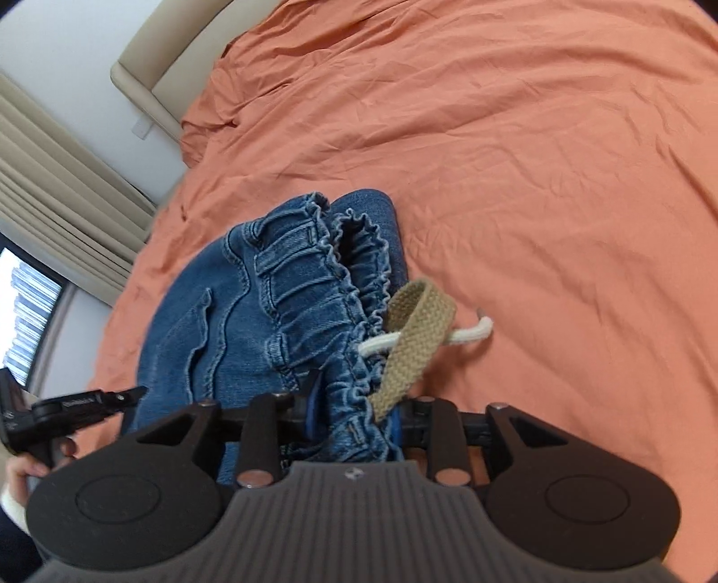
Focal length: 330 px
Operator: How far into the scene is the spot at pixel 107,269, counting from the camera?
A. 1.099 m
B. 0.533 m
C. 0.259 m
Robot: A. 1.099 m
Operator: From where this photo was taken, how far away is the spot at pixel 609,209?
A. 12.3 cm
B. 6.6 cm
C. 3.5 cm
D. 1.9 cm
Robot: A. 12.3 cm
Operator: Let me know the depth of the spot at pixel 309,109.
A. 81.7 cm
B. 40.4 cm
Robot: B. 40.4 cm
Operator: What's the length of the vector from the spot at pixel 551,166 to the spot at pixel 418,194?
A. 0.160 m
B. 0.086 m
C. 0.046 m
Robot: B. 0.086 m
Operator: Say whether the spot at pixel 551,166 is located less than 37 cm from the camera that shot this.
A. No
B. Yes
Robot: B. Yes
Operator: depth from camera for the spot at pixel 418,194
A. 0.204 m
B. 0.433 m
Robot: A. 0.204 m
